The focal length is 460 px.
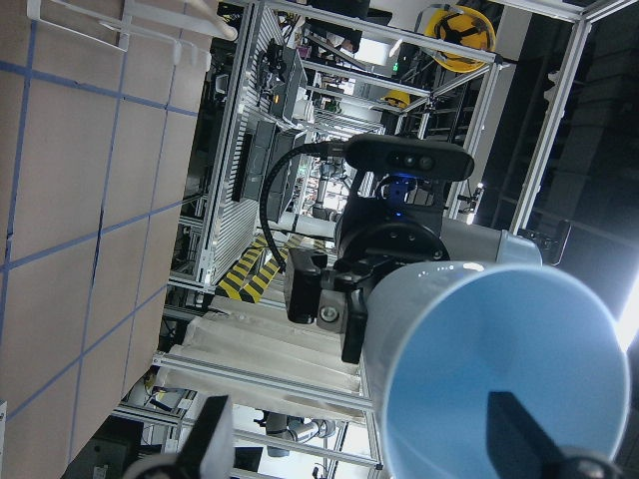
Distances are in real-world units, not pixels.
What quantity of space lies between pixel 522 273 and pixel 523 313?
0.02 m

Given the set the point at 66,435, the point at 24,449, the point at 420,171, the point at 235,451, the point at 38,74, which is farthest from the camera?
the point at 66,435

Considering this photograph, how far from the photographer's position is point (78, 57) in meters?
0.63

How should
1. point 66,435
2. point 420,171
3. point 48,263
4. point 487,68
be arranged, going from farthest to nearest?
point 487,68 > point 66,435 > point 48,263 > point 420,171

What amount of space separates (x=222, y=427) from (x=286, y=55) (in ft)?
7.88

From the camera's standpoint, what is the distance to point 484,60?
6.125 feet

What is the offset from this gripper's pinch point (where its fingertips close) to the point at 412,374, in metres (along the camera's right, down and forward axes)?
(0.029, 0.003, 0.050)

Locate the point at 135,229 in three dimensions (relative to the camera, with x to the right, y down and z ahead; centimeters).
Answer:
(-40.0, -2.7, 99.1)

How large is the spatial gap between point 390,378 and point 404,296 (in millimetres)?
39

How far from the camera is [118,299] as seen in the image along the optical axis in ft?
3.25

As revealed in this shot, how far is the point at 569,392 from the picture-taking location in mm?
183

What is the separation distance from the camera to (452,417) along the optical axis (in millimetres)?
204

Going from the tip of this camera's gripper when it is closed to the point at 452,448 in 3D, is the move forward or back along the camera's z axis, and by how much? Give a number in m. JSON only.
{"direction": "forward", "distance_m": 0.035}

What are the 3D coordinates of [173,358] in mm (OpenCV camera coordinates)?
(-450, 355, 1400)

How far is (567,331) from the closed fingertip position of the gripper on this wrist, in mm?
88

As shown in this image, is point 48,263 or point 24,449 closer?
point 48,263

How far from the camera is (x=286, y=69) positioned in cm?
232.8

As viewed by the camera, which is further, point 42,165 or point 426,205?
point 42,165

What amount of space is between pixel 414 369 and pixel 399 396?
1.4 cm

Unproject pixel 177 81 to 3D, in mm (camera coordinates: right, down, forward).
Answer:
(-324, -358, 1034)

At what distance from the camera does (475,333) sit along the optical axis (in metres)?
0.21

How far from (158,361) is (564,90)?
138.4 centimetres

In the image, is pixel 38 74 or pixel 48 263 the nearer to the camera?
pixel 38 74

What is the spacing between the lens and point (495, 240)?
416 millimetres

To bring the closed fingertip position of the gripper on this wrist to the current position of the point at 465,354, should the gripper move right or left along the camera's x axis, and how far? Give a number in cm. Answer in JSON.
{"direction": "right", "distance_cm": 5.3}

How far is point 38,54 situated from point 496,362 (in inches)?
23.82

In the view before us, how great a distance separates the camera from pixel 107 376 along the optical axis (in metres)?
1.03
